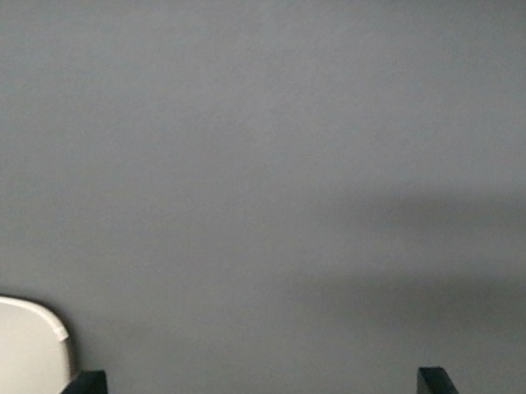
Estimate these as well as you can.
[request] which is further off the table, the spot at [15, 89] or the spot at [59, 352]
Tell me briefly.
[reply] It's the spot at [59, 352].
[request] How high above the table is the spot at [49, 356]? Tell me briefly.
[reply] Its height is 40 mm.
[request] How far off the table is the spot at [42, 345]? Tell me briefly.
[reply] Its height is 42 mm.
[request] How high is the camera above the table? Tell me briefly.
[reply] The camera is at 458 mm.
